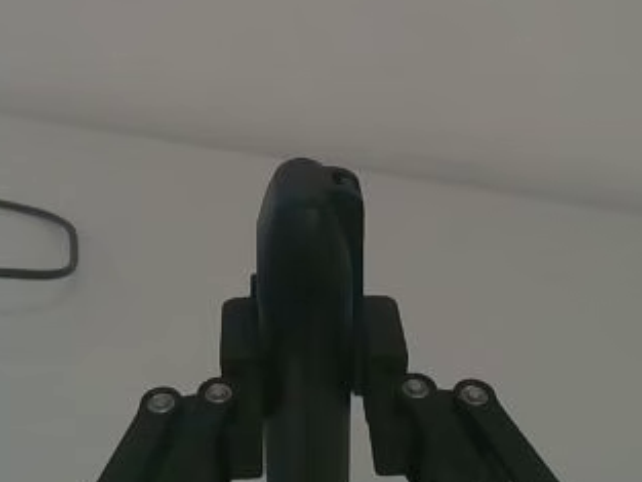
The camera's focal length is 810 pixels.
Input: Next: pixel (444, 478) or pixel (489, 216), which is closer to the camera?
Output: pixel (444, 478)
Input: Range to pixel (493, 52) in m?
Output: about 0.561 m
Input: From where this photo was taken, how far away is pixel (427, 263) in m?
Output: about 0.509 m
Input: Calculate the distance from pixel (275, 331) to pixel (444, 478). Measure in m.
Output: about 0.043 m
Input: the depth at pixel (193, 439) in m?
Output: about 0.144 m
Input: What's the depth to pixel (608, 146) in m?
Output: about 0.578 m
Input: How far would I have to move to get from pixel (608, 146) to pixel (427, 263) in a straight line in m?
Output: about 0.174 m
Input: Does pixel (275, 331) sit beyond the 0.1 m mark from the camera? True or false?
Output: true
